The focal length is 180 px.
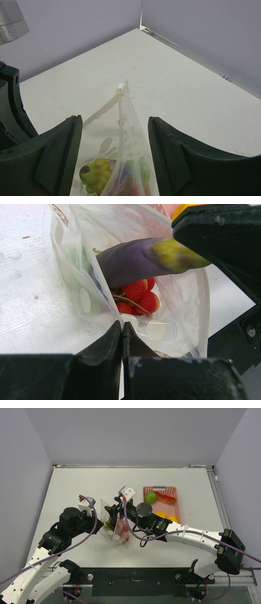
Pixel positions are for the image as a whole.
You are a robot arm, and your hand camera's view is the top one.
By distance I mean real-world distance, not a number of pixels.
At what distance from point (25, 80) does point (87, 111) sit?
0.286 m

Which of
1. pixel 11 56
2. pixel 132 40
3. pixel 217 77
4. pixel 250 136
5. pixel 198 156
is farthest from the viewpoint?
pixel 132 40

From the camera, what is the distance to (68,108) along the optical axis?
1.636 feet

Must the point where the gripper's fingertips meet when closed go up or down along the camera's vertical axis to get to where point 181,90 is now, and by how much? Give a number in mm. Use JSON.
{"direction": "up", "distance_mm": 43}

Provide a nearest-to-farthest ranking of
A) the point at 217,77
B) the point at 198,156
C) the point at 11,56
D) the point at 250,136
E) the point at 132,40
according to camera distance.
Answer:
the point at 198,156
the point at 250,136
the point at 11,56
the point at 217,77
the point at 132,40

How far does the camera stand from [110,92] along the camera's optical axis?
0.545 m

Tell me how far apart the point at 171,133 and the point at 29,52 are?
591mm

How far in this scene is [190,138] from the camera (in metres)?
0.098

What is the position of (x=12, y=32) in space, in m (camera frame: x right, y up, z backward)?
(-0.073, 0.040, -0.103)

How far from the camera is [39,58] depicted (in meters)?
0.584

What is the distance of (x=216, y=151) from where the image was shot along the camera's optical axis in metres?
0.080

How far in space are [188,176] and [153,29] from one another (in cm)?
80.6

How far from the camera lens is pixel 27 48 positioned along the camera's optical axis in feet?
1.761

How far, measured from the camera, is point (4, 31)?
0.100 meters

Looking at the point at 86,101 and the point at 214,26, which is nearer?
the point at 86,101

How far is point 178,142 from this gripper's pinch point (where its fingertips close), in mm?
69

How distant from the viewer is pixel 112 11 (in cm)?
68.4

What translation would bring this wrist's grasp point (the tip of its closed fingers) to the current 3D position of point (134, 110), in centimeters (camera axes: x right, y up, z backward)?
(2.5, -1.8, -35.2)

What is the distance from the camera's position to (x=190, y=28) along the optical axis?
0.659 meters

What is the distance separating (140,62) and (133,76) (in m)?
0.075

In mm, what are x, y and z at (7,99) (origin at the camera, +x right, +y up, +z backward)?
(-102, -1, -138)

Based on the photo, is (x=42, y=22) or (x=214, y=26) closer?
(x=42, y=22)

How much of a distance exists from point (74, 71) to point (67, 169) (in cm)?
53.9

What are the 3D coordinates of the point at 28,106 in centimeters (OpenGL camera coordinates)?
(-29.9, -2.6, -49.8)

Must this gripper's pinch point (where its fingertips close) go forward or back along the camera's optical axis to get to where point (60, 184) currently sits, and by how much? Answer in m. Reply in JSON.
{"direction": "back", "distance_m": 0.055}

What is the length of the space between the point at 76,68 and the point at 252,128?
0.555 m

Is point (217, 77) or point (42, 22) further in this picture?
point (217, 77)
